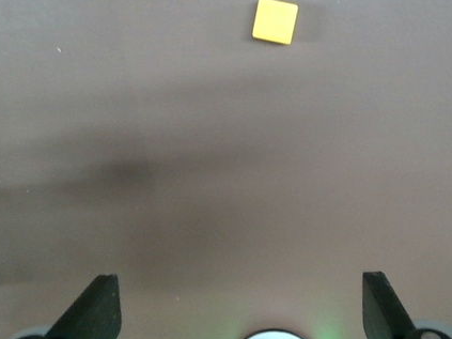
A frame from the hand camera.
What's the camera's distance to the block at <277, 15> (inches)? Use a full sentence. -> The block at <277, 15> has a depth from the camera of 20.7 inches.
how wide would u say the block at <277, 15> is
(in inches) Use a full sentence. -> The block at <277, 15> is approximately 2.0 inches in width.
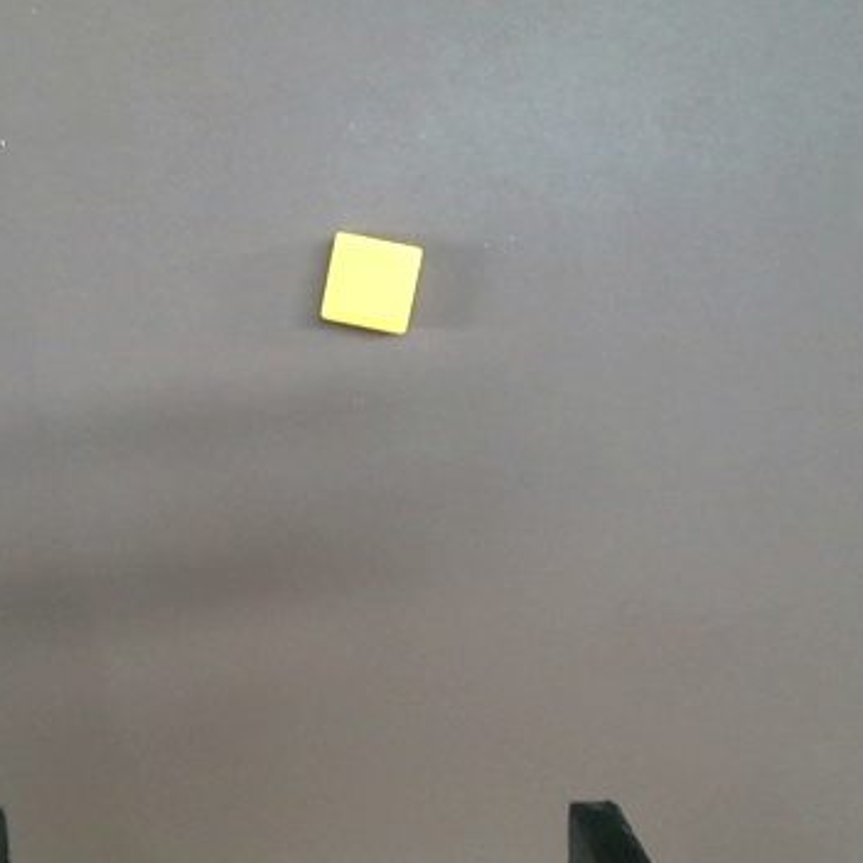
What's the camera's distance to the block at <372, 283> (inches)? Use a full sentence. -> The block at <372, 283> has a depth from the camera of 21.4 inches.
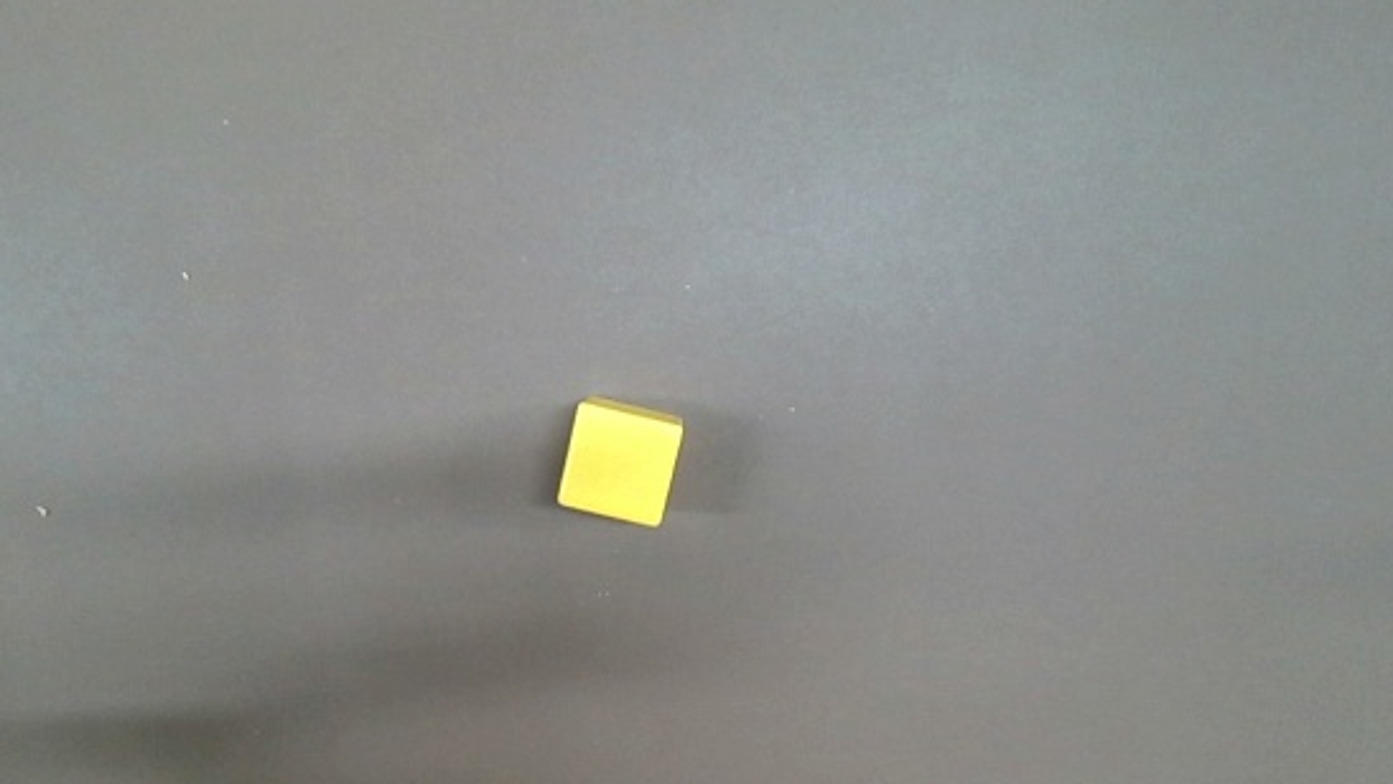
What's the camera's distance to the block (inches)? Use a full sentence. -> The block has a depth from the camera of 18.2 inches.
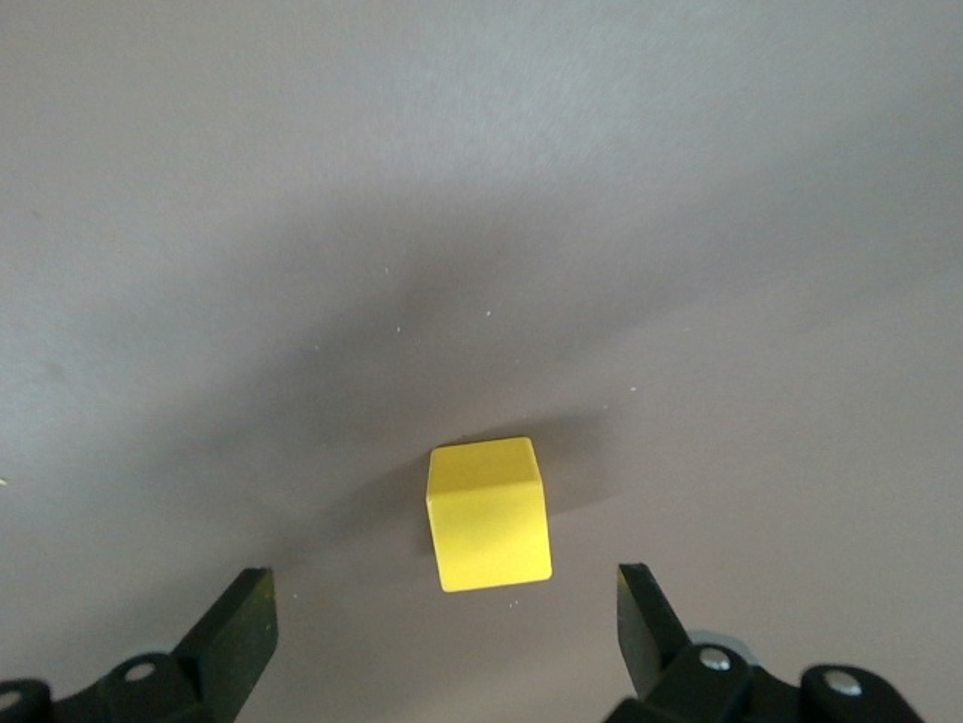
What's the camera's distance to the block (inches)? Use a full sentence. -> The block has a depth from the camera of 9.9 inches.
